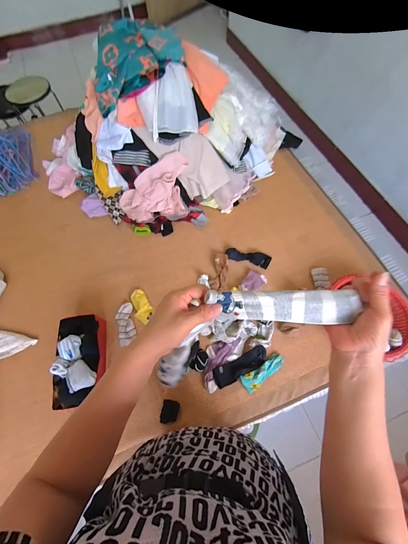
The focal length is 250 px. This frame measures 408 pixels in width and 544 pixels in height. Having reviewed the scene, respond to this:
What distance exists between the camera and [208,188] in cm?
109.9

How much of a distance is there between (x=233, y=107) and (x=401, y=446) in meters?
1.76

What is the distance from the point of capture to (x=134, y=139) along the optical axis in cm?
104.4

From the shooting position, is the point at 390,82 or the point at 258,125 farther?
the point at 390,82

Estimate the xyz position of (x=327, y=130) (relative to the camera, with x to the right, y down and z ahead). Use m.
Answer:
(0.846, -0.970, 1.737)

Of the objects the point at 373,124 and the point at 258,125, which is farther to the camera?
the point at 373,124

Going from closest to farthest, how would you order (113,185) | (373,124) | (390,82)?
(113,185) < (390,82) < (373,124)

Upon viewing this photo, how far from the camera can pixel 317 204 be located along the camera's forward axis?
110.9 cm

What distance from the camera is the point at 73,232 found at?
111.0 cm

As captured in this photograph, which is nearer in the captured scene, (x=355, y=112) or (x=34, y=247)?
(x=34, y=247)

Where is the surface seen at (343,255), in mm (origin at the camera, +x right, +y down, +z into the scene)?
(551, -66, 1000)

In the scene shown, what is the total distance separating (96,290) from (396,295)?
3.636 feet

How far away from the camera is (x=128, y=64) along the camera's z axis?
0.94 m

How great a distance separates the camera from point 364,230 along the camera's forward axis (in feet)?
3.58

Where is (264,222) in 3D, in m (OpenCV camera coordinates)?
(0.262, -0.216, 1.095)

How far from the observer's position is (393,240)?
1.50 m

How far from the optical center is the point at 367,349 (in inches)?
12.50

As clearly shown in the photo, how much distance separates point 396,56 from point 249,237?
3.827 feet

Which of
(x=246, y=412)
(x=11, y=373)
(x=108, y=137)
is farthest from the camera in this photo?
(x=108, y=137)

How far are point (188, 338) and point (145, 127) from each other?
94.7cm

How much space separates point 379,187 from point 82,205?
167.0 centimetres

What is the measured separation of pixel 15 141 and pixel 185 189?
937mm

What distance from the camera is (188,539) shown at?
21.2 cm
